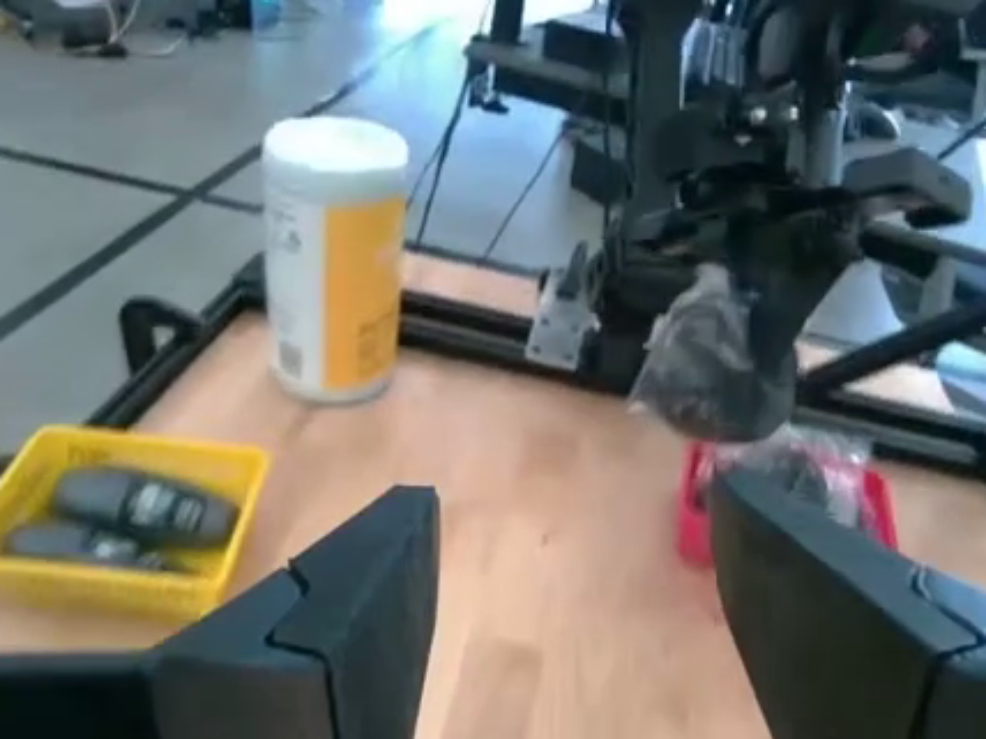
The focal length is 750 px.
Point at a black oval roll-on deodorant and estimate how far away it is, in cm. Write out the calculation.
Position in the image: (150, 507)
Endpoints: (59, 484), (232, 531)
Size in pixels = sqrt((232 - 59)^2 + (531 - 484)^2) = 179 px
Real size: about 11.2 cm
Distance from the camera = focal length * real size / size in pixels = 750 * 11.2 / 179 = 46.9 cm
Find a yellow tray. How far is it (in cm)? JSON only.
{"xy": [222, 466], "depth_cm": 50.2}
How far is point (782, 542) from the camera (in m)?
0.082
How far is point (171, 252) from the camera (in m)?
2.420
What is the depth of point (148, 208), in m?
2.633
